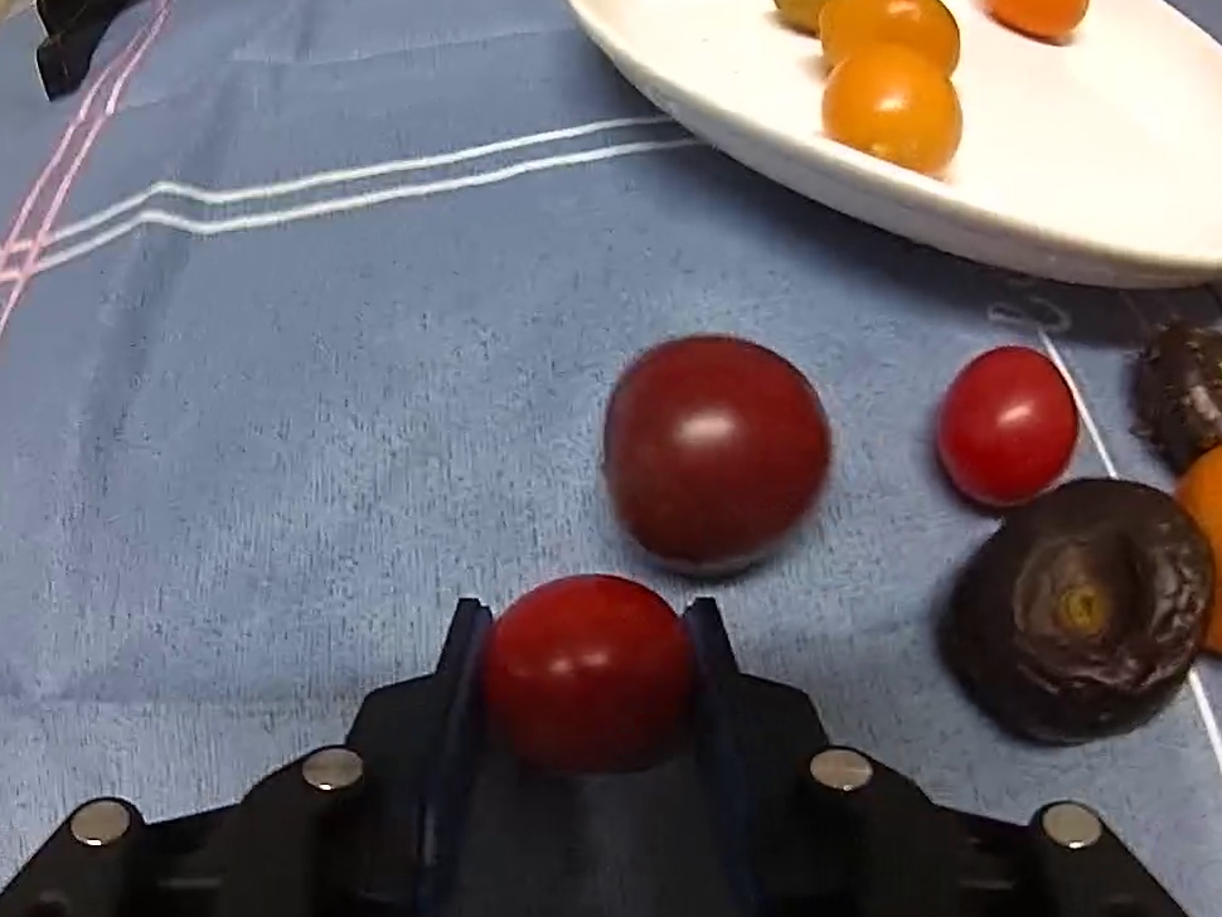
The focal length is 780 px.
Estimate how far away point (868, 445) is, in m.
0.145
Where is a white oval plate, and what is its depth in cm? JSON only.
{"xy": [1162, 198], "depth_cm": 18.1}
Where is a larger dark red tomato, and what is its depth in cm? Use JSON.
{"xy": [714, 452], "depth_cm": 11.0}
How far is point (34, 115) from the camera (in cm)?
25.7
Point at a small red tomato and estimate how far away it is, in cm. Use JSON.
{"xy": [588, 670], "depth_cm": 9.9}
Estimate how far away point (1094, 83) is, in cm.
22.0
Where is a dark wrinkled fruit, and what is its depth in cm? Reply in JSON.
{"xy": [1080, 607], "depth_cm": 10.1}
